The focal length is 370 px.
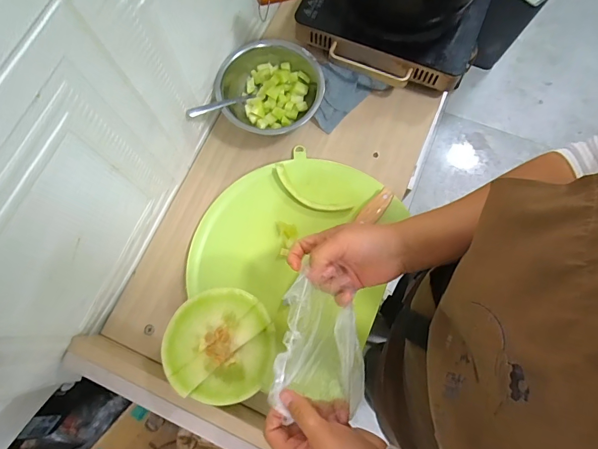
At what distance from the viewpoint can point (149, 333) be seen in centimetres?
53.6

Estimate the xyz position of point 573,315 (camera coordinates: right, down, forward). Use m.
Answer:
(0.147, 0.049, 0.198)

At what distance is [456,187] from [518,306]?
1354 millimetres

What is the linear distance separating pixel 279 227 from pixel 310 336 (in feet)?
0.684

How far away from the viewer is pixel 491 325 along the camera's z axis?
237 millimetres

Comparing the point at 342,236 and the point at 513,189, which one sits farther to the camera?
the point at 342,236

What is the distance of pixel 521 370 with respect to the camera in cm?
21.2

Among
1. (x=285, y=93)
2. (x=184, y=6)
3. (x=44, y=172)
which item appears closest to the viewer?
(x=44, y=172)

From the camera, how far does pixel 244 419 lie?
0.450 metres

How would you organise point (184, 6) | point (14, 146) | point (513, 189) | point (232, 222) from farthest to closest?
1. point (232, 222)
2. point (184, 6)
3. point (14, 146)
4. point (513, 189)

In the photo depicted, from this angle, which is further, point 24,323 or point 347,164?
point 347,164

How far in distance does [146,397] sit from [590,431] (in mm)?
447

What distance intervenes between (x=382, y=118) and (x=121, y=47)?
403 mm

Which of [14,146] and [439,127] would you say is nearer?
[14,146]

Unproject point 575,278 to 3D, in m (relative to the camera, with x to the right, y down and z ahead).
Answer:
(0.156, 0.030, 0.209)

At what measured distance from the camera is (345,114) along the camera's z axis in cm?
62.2

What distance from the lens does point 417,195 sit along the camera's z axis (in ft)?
4.837

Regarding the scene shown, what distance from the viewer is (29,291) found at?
38.5 cm

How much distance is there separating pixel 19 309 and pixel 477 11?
28.81 inches

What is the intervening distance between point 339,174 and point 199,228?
9.15 inches

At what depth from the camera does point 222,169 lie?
60.0 cm

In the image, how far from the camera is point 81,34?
32.2 cm

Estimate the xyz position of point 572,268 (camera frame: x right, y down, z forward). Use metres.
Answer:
(0.157, 0.025, 0.212)
